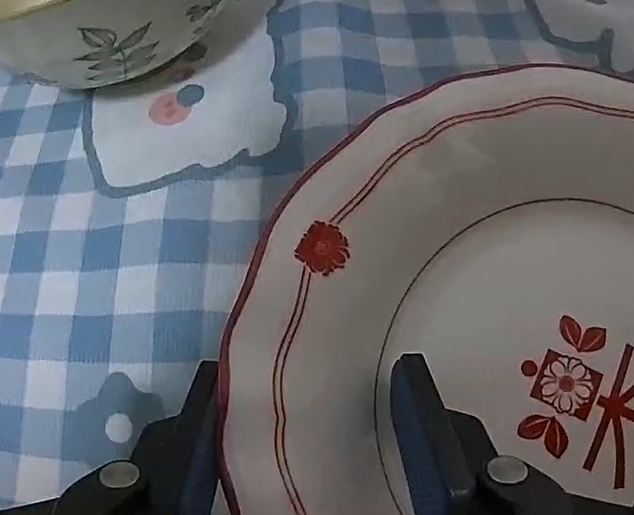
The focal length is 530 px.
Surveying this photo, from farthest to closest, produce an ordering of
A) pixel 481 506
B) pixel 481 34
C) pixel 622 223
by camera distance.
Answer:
pixel 481 34
pixel 622 223
pixel 481 506

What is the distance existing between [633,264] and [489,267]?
0.148 ft

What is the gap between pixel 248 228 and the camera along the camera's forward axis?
0.512 ft

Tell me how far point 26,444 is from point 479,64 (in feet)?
0.65

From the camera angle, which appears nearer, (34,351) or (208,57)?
(34,351)

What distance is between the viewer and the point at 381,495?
0.366 feet

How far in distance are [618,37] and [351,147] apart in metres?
0.14

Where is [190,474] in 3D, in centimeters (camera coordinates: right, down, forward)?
(-2.0, 3.6, 8.0)

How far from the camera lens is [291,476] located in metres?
0.10

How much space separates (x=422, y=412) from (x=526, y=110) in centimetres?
8.7

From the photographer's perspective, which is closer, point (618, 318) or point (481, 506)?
point (481, 506)

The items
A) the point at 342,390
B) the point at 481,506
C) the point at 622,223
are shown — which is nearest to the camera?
the point at 481,506

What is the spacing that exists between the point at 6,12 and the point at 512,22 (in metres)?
0.20

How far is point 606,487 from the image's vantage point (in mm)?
112

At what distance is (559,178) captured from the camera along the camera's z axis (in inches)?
5.44

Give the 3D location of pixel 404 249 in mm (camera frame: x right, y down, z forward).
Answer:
(22, -2, 132)

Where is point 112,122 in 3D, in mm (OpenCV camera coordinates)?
(-75, -49, 180)

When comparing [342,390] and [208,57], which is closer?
[342,390]

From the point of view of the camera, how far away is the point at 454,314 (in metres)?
0.13

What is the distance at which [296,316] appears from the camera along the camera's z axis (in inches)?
4.47

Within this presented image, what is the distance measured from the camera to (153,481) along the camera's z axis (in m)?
0.08

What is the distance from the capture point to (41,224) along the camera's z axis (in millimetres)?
164

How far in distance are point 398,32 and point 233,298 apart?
117 mm
